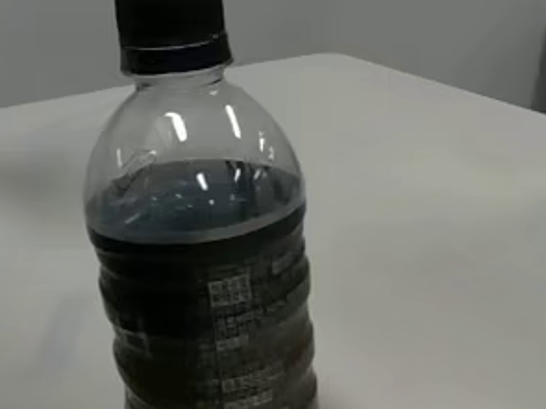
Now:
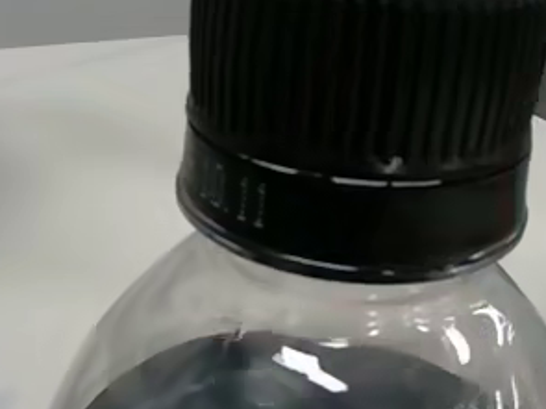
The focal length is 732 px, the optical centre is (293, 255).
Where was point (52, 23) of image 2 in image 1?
[110, 73]
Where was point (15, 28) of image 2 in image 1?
[79, 80]
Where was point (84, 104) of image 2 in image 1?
hidden
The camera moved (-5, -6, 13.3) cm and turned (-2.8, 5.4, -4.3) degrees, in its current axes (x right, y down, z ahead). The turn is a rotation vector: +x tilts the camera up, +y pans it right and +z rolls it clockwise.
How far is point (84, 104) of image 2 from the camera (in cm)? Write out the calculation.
Match in image 1: hidden, so can't triangulate
Estimated depth ≈ 57.1 cm
